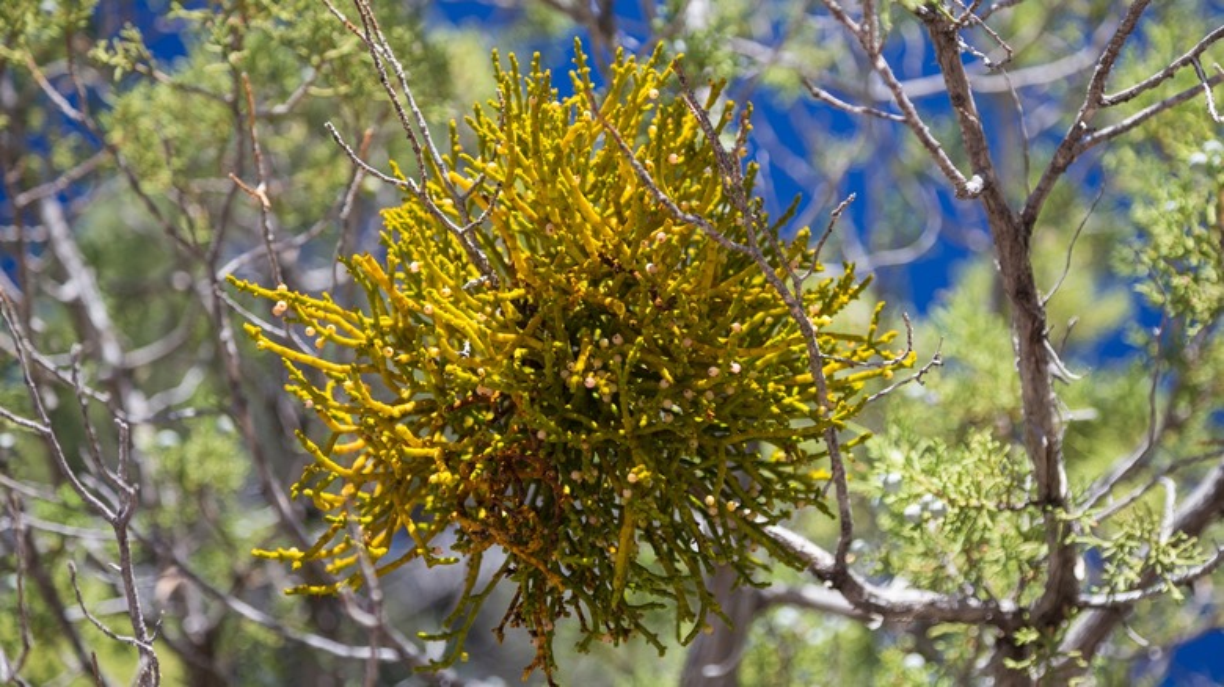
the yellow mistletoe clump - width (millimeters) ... 260
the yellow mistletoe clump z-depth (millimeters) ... 777
